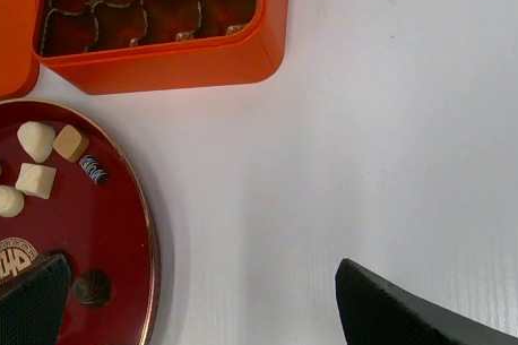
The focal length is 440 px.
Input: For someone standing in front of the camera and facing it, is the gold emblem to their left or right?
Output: Right.
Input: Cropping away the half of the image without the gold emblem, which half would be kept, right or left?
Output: Left.
